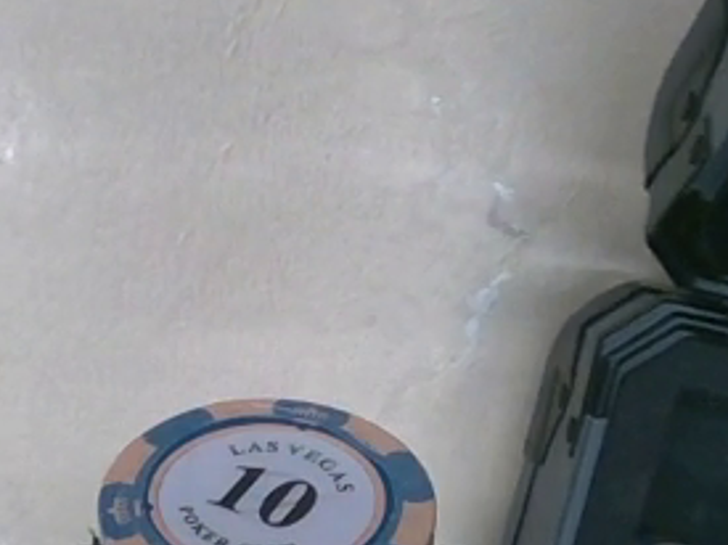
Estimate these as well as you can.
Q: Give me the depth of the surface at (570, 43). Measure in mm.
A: 285 millimetres
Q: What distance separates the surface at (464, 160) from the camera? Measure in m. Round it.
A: 0.29 metres
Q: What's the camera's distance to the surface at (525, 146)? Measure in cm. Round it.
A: 29 centimetres
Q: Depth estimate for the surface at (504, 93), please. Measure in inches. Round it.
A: 11 inches
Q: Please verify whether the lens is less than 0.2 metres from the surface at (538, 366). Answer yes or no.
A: no
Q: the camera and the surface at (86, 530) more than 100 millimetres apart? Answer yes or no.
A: yes
